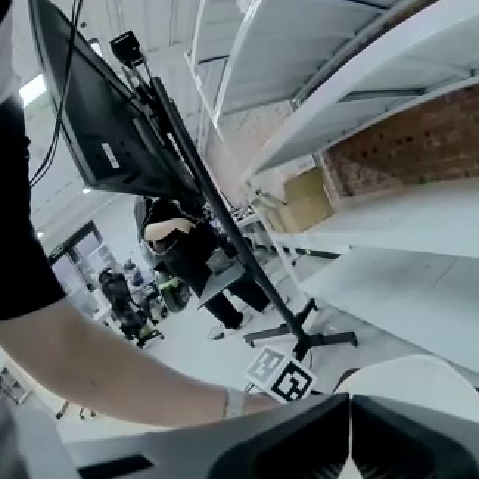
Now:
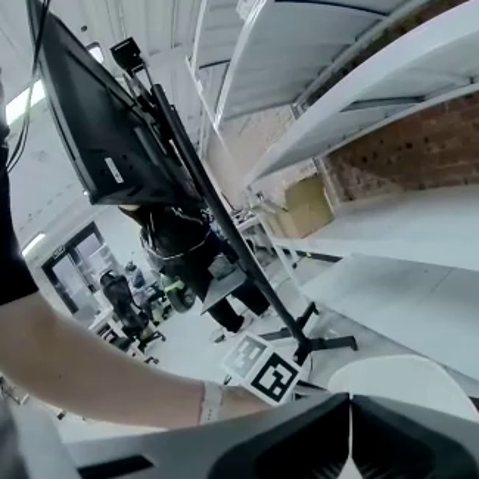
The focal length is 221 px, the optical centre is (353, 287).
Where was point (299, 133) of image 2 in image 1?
[298, 125]
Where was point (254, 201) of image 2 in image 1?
[253, 197]
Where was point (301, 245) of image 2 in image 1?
[300, 240]
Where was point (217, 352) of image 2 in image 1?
[217, 350]
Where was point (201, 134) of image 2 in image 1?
[200, 132]
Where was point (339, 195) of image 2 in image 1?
[339, 191]
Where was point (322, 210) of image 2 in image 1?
[321, 203]
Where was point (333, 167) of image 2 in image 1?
[333, 162]
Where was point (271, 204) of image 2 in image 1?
[270, 197]
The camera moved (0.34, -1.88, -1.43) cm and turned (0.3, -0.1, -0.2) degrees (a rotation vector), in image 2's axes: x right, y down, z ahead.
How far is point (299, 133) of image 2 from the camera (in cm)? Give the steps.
Match in image 1: (298, 125)
Lens distortion: too large to triangulate
Depth: about 58.4 cm
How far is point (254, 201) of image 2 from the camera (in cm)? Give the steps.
Match in image 1: (253, 197)
Lens distortion: too large to triangulate
Depth: about 136.4 cm
